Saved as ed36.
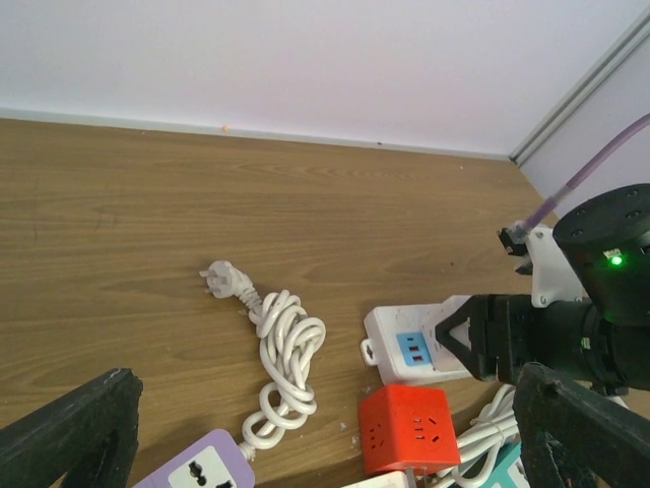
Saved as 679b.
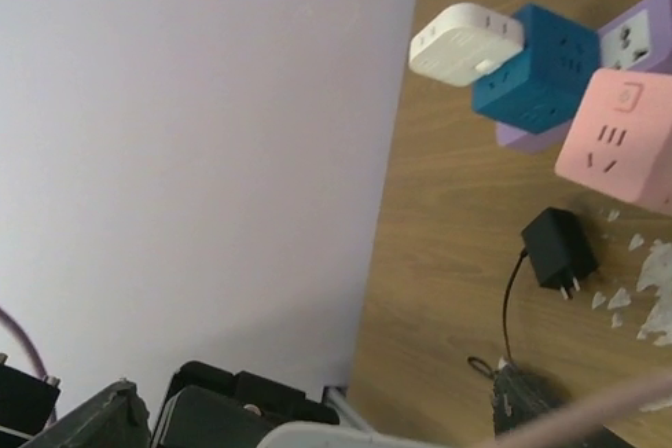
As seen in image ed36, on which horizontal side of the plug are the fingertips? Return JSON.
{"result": "right"}

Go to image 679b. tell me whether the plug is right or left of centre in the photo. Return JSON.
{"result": "right"}

